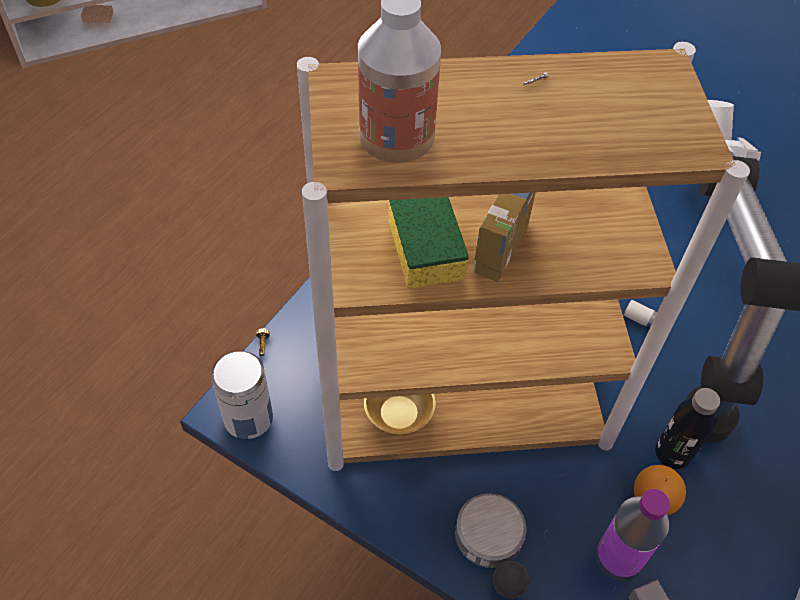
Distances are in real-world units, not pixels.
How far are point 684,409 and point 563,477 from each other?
0.591 ft

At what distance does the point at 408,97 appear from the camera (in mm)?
682

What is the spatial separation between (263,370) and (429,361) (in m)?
0.214

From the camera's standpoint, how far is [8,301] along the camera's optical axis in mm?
2073

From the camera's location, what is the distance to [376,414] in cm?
115.9

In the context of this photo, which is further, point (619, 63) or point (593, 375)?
point (593, 375)

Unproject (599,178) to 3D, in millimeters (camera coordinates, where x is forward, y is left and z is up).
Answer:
(739, -169, 103)

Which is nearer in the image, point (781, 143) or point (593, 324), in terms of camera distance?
point (593, 324)

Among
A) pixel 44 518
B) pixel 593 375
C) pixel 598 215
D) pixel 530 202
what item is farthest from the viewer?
pixel 44 518

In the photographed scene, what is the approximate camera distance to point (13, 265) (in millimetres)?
2135

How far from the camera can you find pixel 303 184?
7.598 ft

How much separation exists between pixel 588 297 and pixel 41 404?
1440mm

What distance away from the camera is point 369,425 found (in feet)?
3.803

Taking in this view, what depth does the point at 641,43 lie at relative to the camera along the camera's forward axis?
5.459 ft

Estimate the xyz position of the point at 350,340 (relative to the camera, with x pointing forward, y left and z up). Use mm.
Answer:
(1036, 59, -48)

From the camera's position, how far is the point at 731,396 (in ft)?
3.571

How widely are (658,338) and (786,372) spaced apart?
408 millimetres

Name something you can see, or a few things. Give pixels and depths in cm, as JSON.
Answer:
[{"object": "sponge", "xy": [428, 241], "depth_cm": 85.9}, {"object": "bottle", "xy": [398, 84], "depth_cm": 67.1}]
